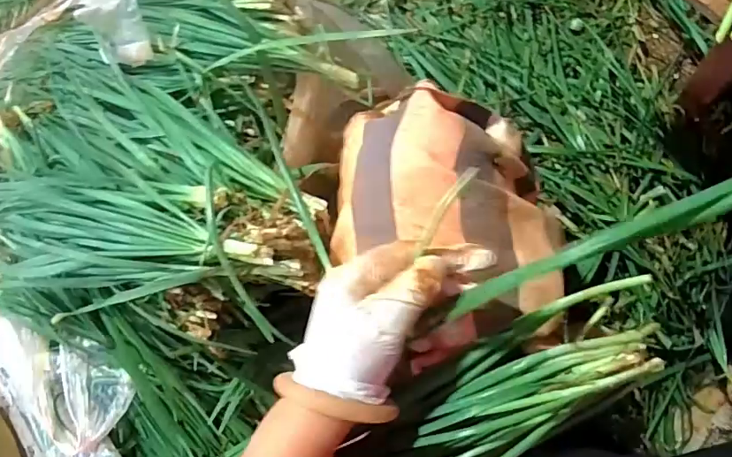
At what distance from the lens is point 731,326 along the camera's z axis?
638 millimetres

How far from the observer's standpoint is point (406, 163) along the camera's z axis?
368mm

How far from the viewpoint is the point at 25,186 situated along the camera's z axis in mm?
498

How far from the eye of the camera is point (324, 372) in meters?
0.298

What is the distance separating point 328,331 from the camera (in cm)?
30.7

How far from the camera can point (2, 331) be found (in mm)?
693

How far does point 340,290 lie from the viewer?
1.013ft

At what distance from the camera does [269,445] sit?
0.299 m

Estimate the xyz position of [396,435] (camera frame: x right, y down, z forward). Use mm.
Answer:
(21, 143, 357)

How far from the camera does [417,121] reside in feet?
1.266

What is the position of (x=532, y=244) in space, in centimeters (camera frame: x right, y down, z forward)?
(12.2, 0.9, 38.8)

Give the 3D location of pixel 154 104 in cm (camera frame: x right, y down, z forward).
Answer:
(-19.6, -12.3, 47.8)
